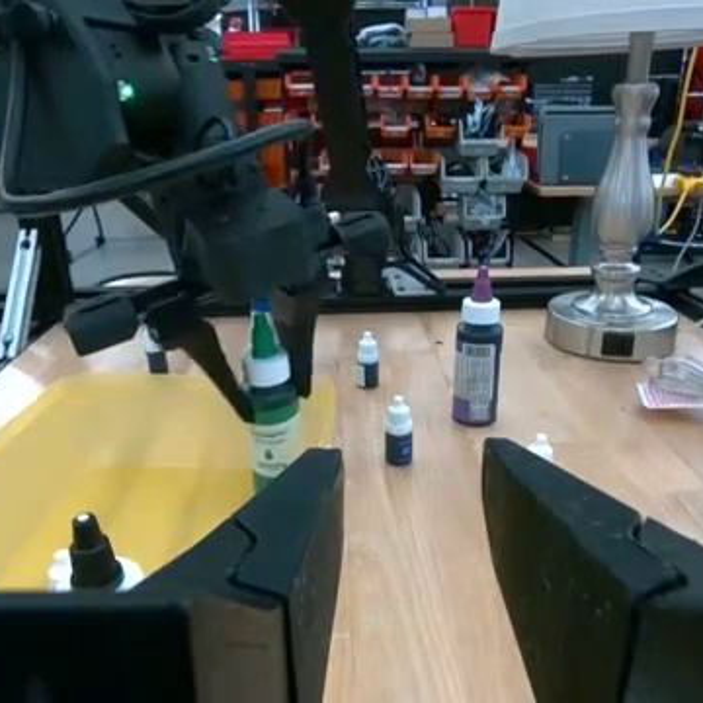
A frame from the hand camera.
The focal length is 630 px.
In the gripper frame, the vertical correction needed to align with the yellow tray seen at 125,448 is 6.2 inches down.
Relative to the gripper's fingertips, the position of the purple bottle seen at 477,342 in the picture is higher.
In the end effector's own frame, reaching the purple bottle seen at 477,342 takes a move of 3.1 inches right, 3.8 inches down and 13.2 inches forward.
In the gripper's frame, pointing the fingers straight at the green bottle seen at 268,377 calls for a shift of 2.3 inches left and 3.3 inches down.
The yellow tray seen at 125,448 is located 14.5 inches from the end effector's fingertips.
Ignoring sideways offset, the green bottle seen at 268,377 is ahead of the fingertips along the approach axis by 9.3 inches.
